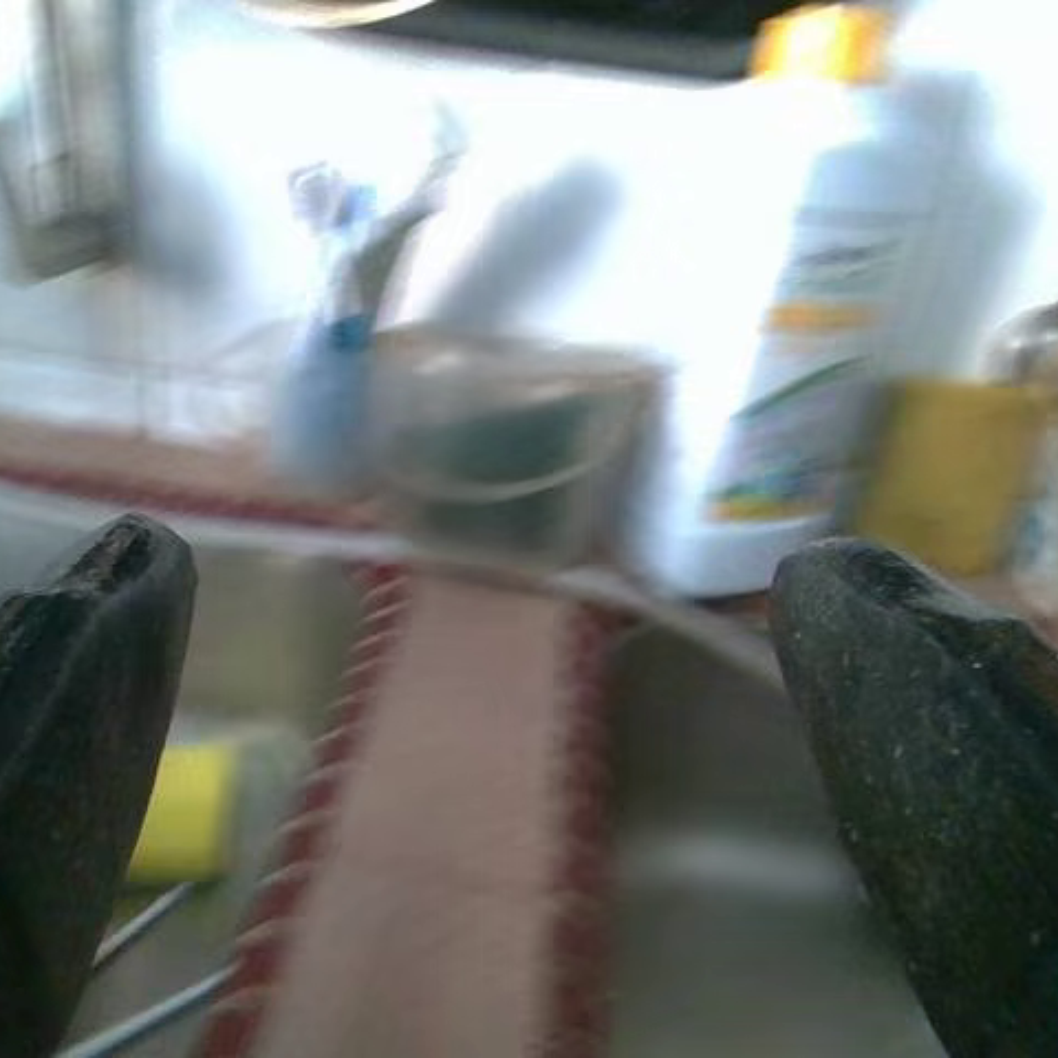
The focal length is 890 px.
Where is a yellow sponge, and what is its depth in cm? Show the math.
Position in the image: (188, 810)
Opposite edges: (175, 882), (190, 746)
Size in the image = sqrt((190 - 175)^2 + (882 - 746)^2) = 137 px
True size ≈ 7.0 cm
Distance from the camera = focal length * true size / size in the image = 890 * 7.0 / 137 = 45.5 cm
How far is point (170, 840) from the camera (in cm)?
41.3
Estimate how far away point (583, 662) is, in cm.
34.4
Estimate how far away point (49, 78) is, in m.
0.410
